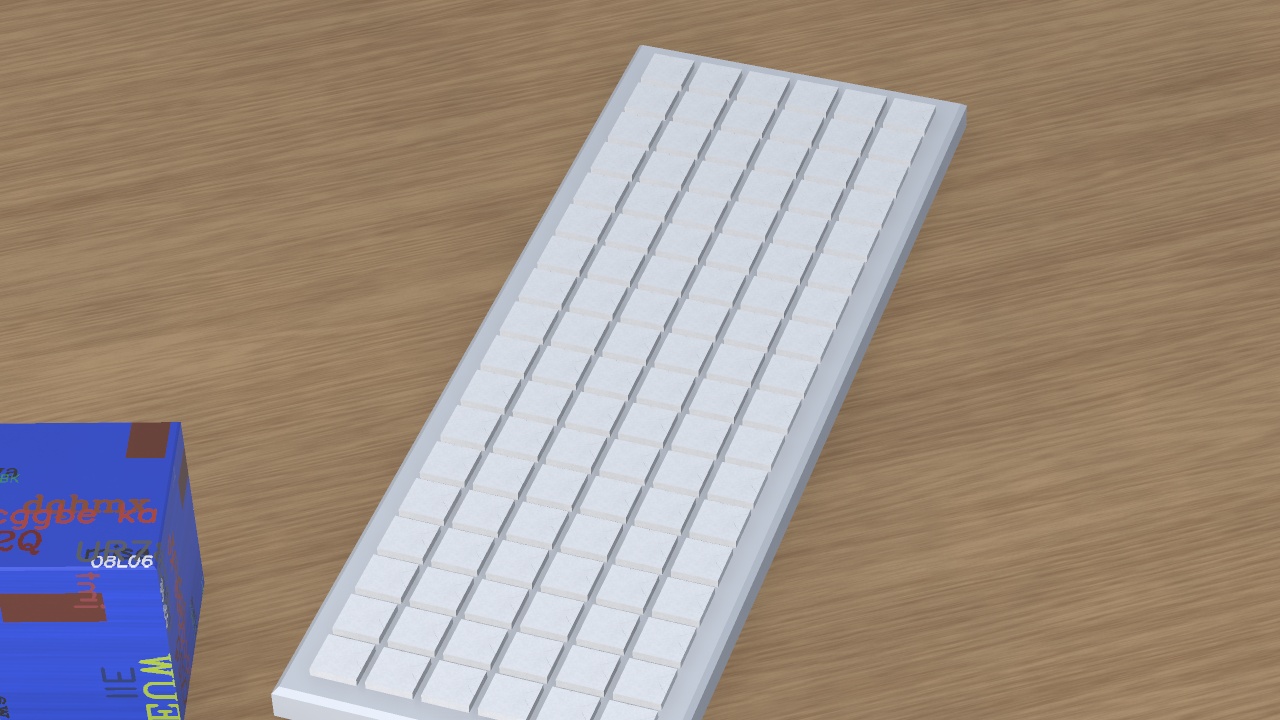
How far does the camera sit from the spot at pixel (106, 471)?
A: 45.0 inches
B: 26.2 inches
A
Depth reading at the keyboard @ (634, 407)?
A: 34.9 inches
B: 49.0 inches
B
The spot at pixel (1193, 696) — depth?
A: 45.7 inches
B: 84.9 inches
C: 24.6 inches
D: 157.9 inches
A
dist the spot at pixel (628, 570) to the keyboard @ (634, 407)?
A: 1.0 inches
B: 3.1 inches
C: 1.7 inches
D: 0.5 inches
B
